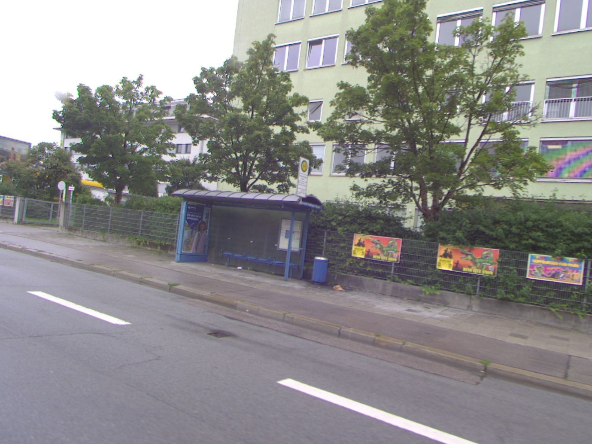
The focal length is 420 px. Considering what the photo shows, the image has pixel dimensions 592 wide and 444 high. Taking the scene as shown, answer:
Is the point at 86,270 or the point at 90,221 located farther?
the point at 90,221

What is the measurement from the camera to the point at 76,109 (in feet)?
69.2

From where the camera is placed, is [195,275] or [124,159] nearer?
[195,275]

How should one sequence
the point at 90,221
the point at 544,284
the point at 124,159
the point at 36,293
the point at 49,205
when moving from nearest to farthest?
1. the point at 36,293
2. the point at 544,284
3. the point at 124,159
4. the point at 90,221
5. the point at 49,205

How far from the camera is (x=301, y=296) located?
11.2 m

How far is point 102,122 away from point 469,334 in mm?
21060

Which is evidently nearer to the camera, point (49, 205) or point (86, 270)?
point (86, 270)

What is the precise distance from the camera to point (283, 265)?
557 inches

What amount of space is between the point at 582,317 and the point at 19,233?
81.0ft

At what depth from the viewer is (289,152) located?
1624cm

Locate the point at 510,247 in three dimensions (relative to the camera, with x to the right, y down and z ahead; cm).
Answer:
(569, 65, 1095)

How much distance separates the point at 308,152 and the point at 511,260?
10.6 metres

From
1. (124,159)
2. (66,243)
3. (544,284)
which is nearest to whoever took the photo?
(544,284)

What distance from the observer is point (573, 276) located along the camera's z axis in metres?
9.98

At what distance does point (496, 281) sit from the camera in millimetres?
11106

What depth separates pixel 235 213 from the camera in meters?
16.7

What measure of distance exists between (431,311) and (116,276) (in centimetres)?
862

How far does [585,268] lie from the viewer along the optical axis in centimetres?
990

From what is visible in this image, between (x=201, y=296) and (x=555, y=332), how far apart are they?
825 cm

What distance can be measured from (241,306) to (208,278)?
151 inches

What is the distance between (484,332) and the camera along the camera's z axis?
8.62 metres

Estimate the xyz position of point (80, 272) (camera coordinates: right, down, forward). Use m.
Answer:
(-6.00, 1.38, 12.10)

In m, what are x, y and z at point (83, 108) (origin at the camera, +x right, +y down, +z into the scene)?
(-9.80, -4.99, 20.42)
